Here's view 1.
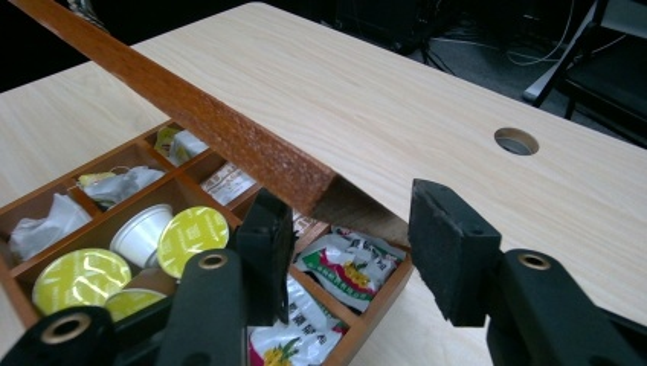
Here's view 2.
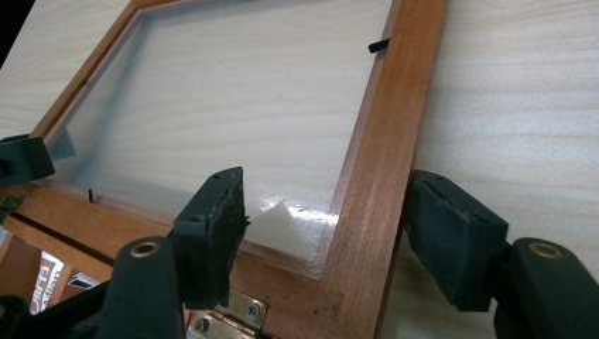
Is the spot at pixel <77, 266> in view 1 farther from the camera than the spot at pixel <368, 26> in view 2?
yes
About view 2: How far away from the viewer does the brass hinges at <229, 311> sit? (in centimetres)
8.1
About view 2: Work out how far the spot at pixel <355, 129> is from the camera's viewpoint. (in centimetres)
14.2
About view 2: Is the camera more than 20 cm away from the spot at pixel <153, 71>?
yes
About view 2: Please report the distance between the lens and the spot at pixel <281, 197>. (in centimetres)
15.5
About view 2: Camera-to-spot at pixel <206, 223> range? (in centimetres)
6.8
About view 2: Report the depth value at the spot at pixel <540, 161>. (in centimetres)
11.2
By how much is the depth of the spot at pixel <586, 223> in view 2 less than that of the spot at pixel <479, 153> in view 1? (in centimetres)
27.0
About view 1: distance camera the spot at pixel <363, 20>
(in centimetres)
175.2
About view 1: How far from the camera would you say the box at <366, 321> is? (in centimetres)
19.6
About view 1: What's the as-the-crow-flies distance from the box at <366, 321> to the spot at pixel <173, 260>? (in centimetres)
13.8
